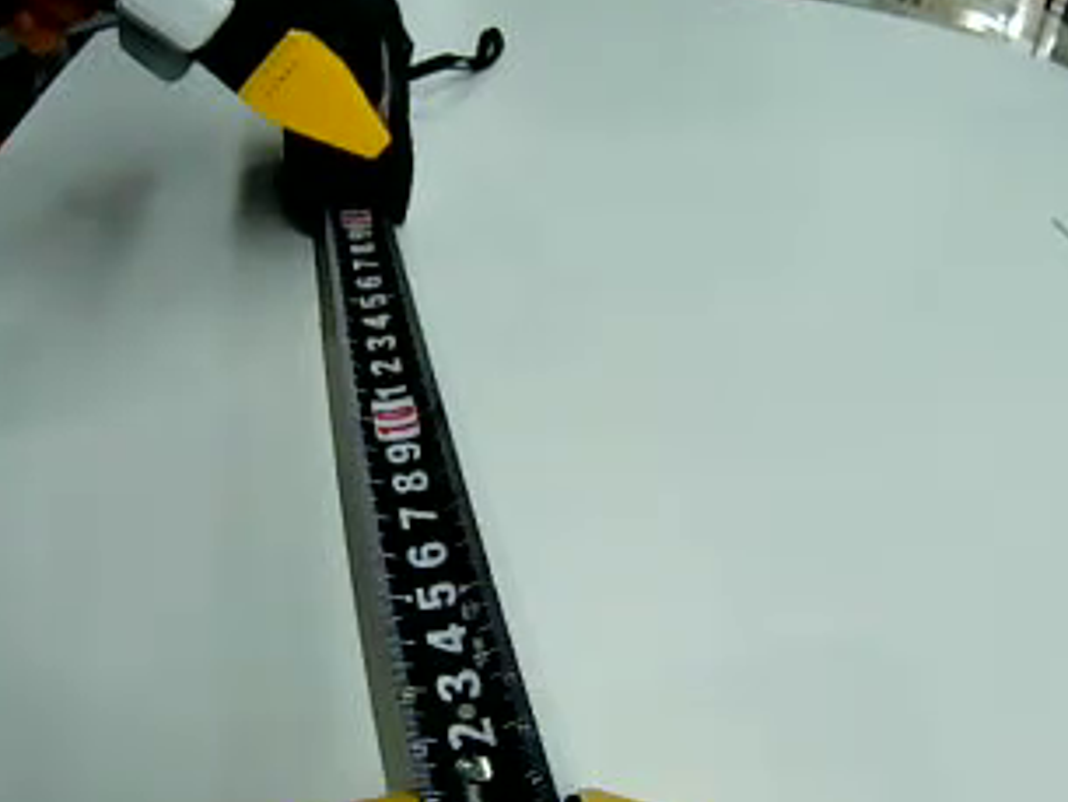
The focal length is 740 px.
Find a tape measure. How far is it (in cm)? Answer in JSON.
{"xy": [439, 649], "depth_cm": 13.7}
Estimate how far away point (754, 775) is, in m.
0.133
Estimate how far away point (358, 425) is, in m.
0.180
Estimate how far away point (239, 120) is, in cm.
33.7
